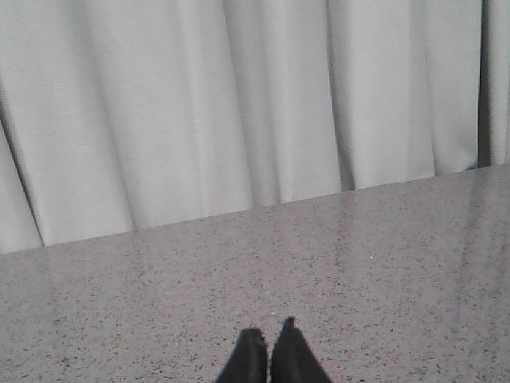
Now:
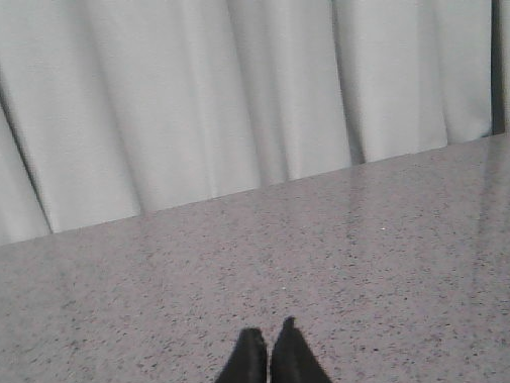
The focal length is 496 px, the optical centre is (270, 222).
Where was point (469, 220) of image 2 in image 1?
[454, 253]
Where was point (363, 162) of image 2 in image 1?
[352, 188]
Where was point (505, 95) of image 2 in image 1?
[492, 130]
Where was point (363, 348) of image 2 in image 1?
[349, 378]
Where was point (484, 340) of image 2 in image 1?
[465, 375]
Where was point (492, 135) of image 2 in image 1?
[477, 168]
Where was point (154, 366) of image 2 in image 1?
out of view
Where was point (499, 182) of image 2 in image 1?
[483, 216]
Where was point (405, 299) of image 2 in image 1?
[391, 331]
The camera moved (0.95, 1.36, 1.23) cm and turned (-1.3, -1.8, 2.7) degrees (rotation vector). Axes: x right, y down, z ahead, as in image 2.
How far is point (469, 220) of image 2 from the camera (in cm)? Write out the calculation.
Same point in image 1: (454, 253)
Lens distortion: small
With the camera's turn undone = (454, 253) rotated by (1.3, 1.8, -2.7) degrees = (473, 233)
Parallax in y = 233 - 220 = 13 px
Pixels from centre = 233 - 222 = 11 px
Depth = (focal length * move down - pixels from centre * move ahead) / parallax = (496 * 1.36 - 11 * 1.23) / 13 = (674.56 - 13.53) / 13 = 661.03 / 13 = 50.8 cm
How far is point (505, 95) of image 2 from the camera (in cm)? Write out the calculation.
Same point in image 1: (492, 130)
Lens distortion: small
With the camera's turn undone = (492, 130) rotated by (1.3, 1.8, -2.7) degrees = (507, 106)
Parallax in y = 106 - 95 = 11 px
Pixels from centre = 106 - 222 = -116 px
Depth = (focal length * move down - pixels from centre * move ahead) / parallax = (496 * 1.36 - (-116) * 1.23) / 11 = (674.56 - (-142.68)) / 11 = 817.24 / 11 = 74.3 cm
